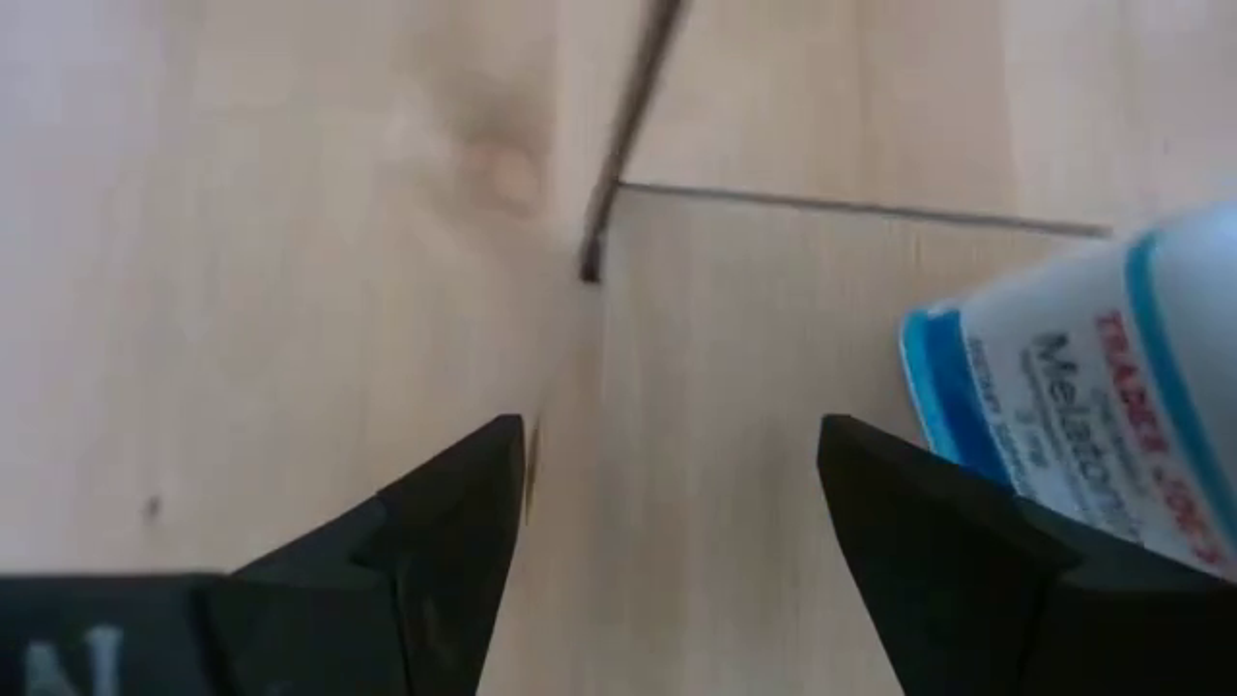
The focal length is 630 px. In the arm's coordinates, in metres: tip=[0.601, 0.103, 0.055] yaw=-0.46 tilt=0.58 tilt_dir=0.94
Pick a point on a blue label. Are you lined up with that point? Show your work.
Blue label: pixel (1083, 435)
Spot straight below the gripper: (665, 453)
Gap right in the picture ≈ 0.047 m
Gap up in the picture ≈ 0.001 m
Picture right, in the arm's axes = (cos(yaw), sin(yaw)) = (cos(-0.46), sin(-0.46)) = (0.896, -0.444)
Picture up, in the arm's axes = (-sin(yaw), cos(yaw)) = (0.444, 0.896)
Move = gap right · picture right + gap up · picture up = 0.047 · (0.896, -0.444) + 0.001 · (0.444, 0.896) = (0.043, -0.020) m
Goal = tip + move = (0.601, 0.103) + (0.043, -0.020) = (0.644, 0.083) m
Distance to move = √(0.043² + (-0.020)²) = 0.047 m
Lined up (within 0.02 m)? 0.047 ≥ 0.02, so no
